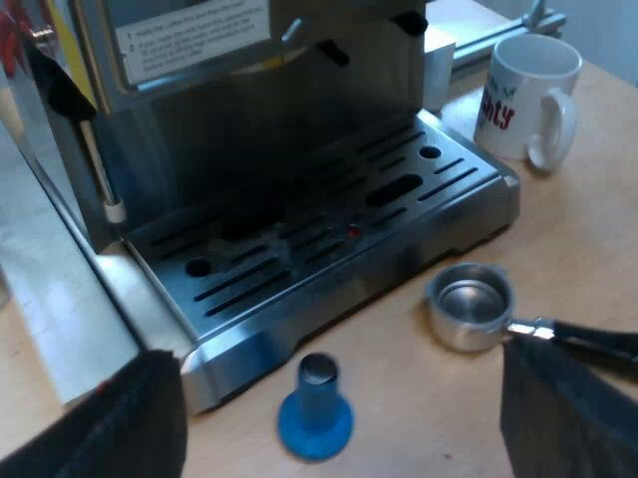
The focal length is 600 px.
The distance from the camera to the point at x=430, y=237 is 46.4 centimeters.
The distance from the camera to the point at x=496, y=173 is 49.9 centimeters.
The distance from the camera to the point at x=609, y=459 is 8.0 centimeters.
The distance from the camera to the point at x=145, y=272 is 42.4 centimeters.
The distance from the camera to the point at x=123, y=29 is 23.8 centimeters.
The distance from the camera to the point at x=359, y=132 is 53.4 centimeters.
